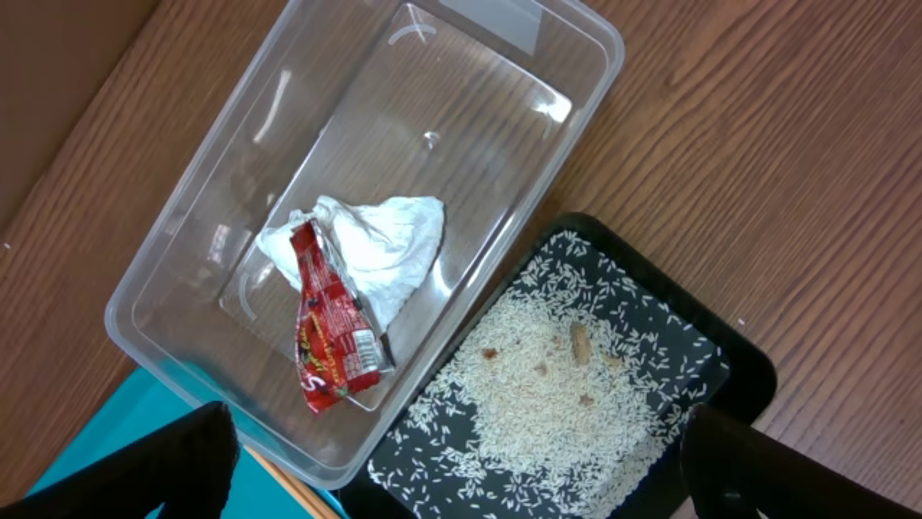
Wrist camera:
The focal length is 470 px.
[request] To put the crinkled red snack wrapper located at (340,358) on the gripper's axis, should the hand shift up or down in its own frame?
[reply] Down
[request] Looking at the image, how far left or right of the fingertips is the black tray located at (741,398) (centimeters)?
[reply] 19.7cm right
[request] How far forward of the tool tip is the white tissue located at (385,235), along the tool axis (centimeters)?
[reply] Approx. 25.1cm
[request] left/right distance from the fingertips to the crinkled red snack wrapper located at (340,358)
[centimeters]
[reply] 8.7cm left
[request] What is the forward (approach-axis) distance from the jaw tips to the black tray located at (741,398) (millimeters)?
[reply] Approx. 184mm
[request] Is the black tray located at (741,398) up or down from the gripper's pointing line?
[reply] Down
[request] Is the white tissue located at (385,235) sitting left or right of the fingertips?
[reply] Left
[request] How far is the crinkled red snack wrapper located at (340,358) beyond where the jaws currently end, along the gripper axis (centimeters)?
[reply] Approx. 20.9cm
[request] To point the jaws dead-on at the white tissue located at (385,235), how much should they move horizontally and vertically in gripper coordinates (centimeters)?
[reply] 5.5cm left, 5.8cm down
